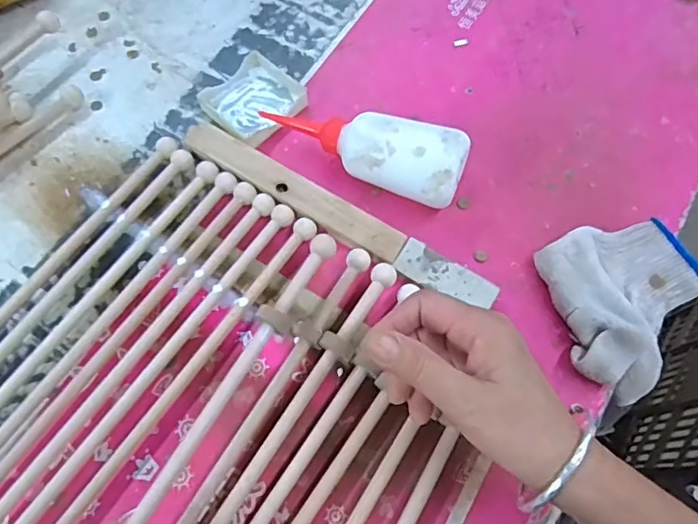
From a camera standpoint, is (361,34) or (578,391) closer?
(578,391)

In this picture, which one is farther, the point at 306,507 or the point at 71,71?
the point at 71,71

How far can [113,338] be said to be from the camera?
1.314 feet

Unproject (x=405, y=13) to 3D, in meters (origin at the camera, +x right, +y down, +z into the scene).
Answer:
(0.057, -0.253, 0.531)

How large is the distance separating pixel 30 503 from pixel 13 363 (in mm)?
102

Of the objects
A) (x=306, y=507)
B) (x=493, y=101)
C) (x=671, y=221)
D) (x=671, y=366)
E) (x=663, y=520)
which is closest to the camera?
(x=663, y=520)

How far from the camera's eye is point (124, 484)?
364 mm

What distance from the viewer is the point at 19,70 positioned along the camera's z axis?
500mm

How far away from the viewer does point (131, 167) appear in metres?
0.461

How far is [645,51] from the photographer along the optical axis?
20.09 inches

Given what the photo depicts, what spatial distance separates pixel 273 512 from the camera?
0.358 m

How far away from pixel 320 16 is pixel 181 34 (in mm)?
140

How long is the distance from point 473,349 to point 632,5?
450mm

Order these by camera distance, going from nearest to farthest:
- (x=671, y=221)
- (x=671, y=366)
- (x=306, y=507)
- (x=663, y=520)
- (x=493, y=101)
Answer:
(x=663, y=520)
(x=306, y=507)
(x=671, y=221)
(x=493, y=101)
(x=671, y=366)

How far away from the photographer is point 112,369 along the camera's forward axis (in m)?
0.393

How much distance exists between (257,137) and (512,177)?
229 millimetres

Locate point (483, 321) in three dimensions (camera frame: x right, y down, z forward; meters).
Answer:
(0.076, 0.034, 0.292)

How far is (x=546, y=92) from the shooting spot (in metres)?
0.494

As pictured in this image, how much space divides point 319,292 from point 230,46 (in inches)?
10.77

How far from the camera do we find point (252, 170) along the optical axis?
17.31 inches

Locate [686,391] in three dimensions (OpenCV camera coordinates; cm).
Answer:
(50.6, 19.4, 78.1)

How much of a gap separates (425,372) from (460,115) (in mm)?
287

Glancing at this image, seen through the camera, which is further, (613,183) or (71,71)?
(71,71)
